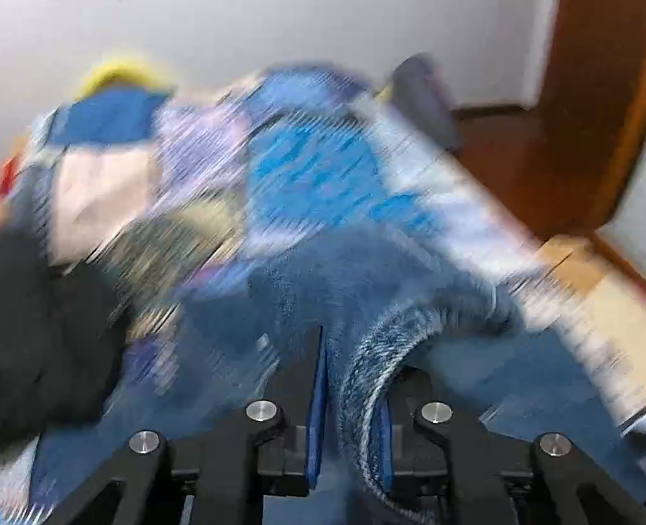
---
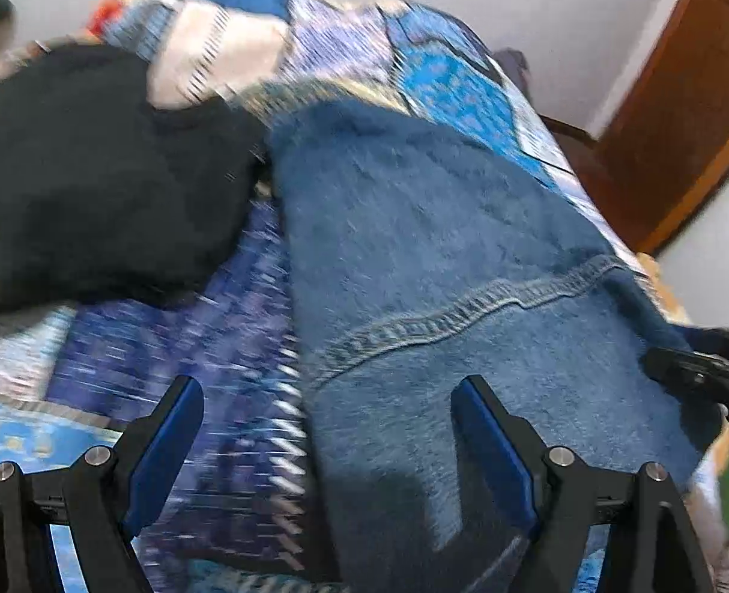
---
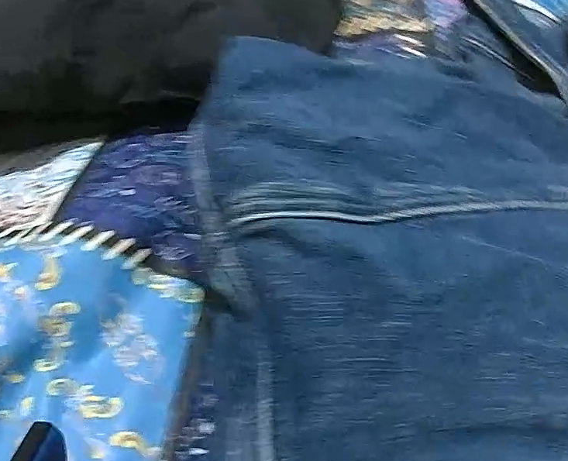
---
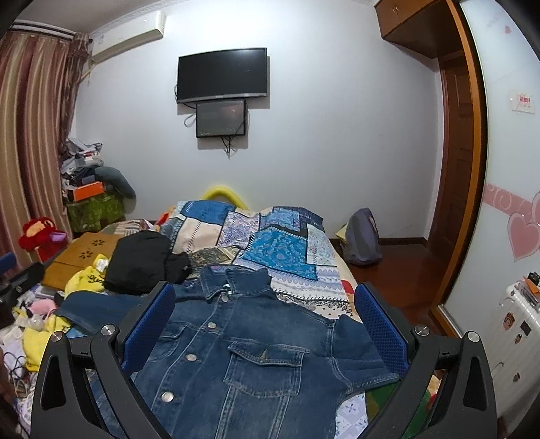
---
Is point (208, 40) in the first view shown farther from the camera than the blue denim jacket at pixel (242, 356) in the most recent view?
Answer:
yes
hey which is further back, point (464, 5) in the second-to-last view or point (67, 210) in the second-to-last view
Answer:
point (464, 5) in the second-to-last view
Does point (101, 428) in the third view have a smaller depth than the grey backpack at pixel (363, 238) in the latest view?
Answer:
yes
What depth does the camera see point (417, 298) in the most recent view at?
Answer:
115.0 centimeters
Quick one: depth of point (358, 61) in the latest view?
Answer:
134.3 centimeters
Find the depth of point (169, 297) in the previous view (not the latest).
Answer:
20.6 centimeters
